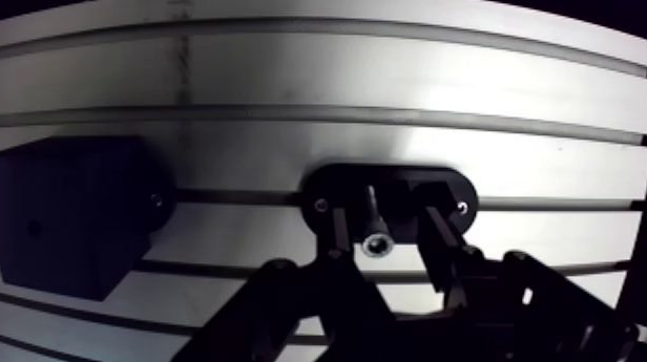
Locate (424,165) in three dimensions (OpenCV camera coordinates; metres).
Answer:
(0.059, -0.009, 0.230)

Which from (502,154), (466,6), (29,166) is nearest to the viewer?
(29,166)

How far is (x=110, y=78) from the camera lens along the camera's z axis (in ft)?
0.705

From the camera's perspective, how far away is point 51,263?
16.9 centimetres

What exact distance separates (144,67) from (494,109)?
20.8 cm

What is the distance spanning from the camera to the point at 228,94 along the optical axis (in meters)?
0.219

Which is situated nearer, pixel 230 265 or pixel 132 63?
pixel 132 63

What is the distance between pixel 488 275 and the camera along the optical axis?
0.385 feet

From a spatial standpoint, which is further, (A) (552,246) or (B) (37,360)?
(B) (37,360)

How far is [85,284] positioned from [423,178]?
0.626 ft

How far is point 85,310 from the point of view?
0.258 m

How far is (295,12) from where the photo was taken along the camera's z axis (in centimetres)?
20.9

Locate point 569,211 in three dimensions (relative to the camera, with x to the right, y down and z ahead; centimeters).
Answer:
(16.9, 2.1, 23.9)

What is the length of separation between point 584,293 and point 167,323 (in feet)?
0.852

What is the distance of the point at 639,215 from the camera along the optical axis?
240mm

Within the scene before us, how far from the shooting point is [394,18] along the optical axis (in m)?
0.210

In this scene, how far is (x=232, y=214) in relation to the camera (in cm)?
23.7

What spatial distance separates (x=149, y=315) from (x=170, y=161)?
115 millimetres

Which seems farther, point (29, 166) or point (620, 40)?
point (620, 40)

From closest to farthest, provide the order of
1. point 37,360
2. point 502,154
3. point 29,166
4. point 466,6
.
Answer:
point 29,166 → point 466,6 → point 502,154 → point 37,360

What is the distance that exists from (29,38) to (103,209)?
0.144 metres

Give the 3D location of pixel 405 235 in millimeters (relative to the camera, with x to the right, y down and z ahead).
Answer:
(47, 31, 224)

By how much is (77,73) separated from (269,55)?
0.411ft
